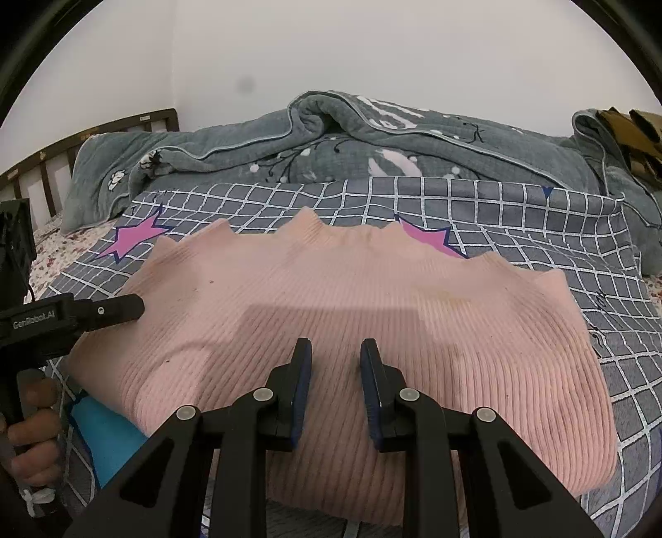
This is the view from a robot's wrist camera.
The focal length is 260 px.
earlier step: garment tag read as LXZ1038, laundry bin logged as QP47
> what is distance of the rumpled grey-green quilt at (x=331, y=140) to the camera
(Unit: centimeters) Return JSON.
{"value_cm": 41.8}
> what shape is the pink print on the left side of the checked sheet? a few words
a pointed star
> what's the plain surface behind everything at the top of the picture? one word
wall
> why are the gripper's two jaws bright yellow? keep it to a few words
they're not, they're black
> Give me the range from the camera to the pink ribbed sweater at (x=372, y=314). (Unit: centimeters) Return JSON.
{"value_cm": 15.6}
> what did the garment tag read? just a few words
LXZ1038
